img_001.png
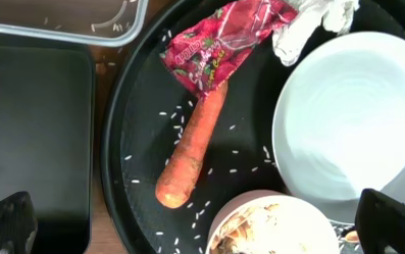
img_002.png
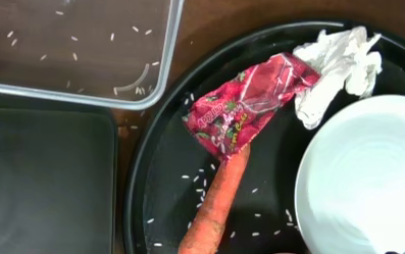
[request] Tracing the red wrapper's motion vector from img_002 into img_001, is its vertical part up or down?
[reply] Up
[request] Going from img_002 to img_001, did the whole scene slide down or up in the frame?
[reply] Up
